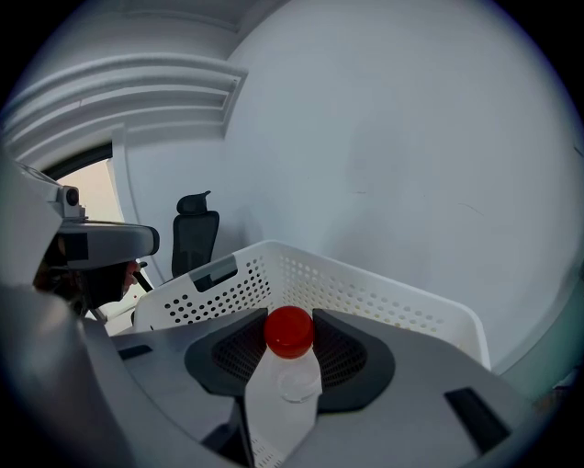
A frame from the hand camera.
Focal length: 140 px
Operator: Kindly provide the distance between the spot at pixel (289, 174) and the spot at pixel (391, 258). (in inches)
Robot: 27.7 inches
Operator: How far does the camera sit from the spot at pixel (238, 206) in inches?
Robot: 52.9 inches
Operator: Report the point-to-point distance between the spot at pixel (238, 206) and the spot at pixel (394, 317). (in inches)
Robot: 56.4 inches
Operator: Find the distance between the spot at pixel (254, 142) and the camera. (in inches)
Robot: 35.4 inches
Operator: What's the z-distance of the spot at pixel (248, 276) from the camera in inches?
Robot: 10.0 inches
